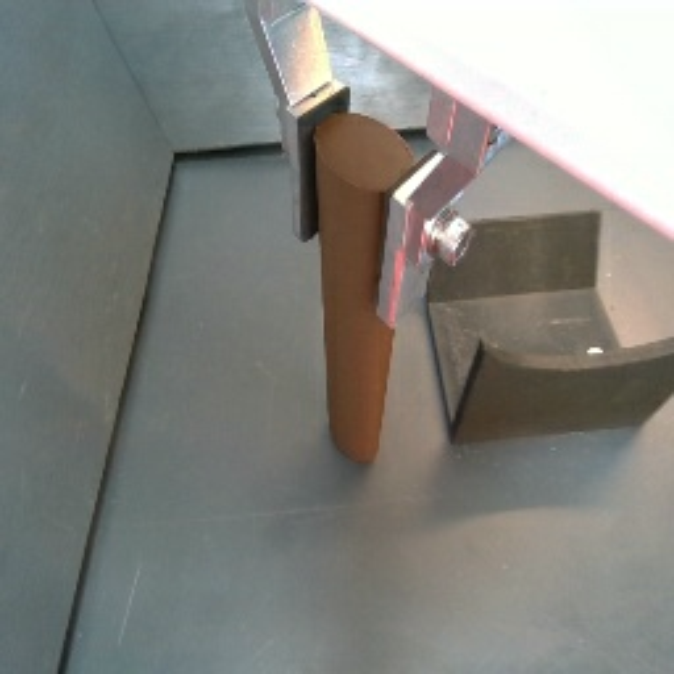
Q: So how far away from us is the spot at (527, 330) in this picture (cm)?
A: 27.4 centimeters
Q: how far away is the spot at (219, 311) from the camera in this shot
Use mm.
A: 301 millimeters
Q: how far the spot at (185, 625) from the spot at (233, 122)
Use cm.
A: 30.4 centimeters
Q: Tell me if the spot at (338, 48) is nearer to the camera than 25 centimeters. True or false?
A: false
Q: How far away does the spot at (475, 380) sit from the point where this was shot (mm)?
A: 203 millimeters
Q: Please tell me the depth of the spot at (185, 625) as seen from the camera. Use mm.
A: 211 millimeters
